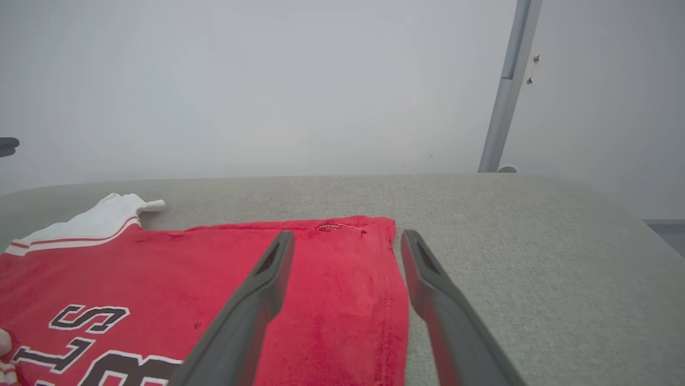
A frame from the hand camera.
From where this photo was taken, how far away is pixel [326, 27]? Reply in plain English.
Around 43.0 centimeters.

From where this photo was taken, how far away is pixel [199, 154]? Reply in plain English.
Around 57.3 centimeters.

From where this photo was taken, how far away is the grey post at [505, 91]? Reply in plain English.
Around 47.6 centimeters.

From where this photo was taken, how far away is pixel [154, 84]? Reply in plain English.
Around 49.4 centimeters.

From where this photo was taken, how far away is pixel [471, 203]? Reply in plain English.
Around 30.2 centimeters.

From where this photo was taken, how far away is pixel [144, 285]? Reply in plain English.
Around 23.6 centimeters.

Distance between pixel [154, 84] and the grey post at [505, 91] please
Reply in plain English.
It's about 66.2 centimeters.

